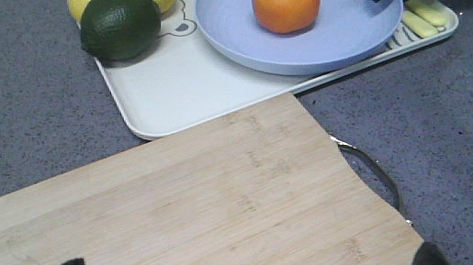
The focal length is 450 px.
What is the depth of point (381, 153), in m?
0.40
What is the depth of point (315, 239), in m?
0.33
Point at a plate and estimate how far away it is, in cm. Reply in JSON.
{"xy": [352, 27], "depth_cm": 51.1}
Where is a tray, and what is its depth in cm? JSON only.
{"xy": [183, 85], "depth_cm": 45.8}
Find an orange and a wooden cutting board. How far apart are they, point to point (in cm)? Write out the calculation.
Orange: at (283, 16), depth ≈ 46.6 cm
Wooden cutting board: at (240, 208), depth ≈ 34.4 cm
Offset across the image ≈ 19.9 cm
Depth offset = 46.6 − 34.4 = 12.2 cm
Total distance = √(offset across the image² + depth offset²) = √(19.9² + 12.2²) = 23.3 cm
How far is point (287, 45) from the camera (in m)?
0.49
